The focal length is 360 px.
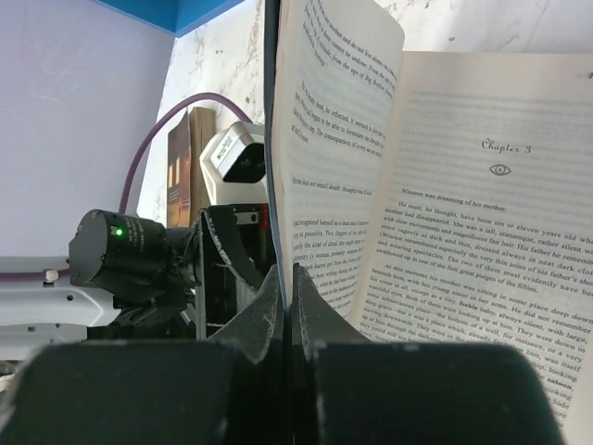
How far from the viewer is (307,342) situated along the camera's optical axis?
7.4 centimetres

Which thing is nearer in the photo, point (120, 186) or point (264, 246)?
point (264, 246)

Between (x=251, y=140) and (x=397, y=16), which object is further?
(x=397, y=16)

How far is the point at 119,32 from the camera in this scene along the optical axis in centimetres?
61.9

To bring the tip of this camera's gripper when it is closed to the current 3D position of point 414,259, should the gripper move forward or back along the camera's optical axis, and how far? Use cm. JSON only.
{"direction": "forward", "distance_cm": 10.0}

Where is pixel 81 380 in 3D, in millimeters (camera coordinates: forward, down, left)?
(32, 14, 19)

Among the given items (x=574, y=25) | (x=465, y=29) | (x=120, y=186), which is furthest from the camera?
(x=120, y=186)

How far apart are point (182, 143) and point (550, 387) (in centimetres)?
49.5

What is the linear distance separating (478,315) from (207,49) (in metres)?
0.511

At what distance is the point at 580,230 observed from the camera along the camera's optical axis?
19.2cm

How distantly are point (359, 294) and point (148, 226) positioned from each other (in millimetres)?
173

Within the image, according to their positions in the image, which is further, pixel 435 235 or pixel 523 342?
pixel 435 235

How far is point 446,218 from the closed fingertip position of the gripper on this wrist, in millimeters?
136

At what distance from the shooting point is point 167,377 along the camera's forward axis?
0.105 ft

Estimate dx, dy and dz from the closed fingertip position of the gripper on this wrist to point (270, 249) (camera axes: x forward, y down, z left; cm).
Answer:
(13.6, 0.0, 1.7)

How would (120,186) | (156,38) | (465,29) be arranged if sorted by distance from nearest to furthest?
(465,29), (156,38), (120,186)

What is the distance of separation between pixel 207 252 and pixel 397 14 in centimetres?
24.3

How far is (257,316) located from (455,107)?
0.209 meters

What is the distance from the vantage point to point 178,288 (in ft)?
0.988

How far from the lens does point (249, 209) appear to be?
280 mm

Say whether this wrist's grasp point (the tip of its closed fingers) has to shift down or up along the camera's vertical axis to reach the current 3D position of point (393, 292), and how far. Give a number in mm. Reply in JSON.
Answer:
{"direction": "down", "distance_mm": 28}

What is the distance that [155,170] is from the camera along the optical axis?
0.666 m

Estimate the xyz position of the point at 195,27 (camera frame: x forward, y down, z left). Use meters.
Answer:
(0.573, -0.313, 0.159)

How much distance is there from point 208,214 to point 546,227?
0.648ft

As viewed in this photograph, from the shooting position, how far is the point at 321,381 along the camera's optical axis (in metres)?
0.032

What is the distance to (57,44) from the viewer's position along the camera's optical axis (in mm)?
581

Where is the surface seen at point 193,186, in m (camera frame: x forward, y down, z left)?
(0.491, -0.050, 0.138)
